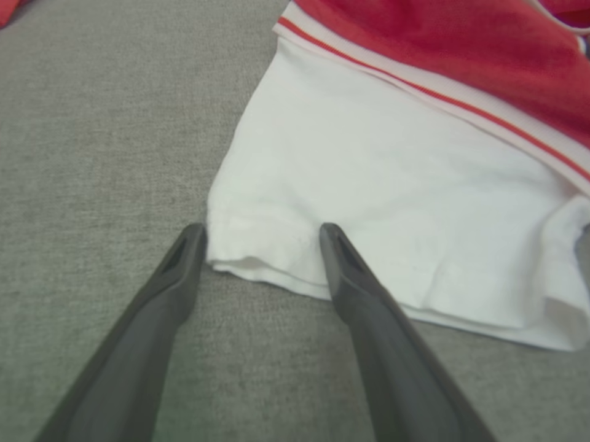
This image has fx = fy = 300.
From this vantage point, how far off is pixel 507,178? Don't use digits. Four inches
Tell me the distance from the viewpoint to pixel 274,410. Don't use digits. Three inches
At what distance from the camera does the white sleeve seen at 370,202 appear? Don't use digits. Four inches
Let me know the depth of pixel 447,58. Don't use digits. Five inches
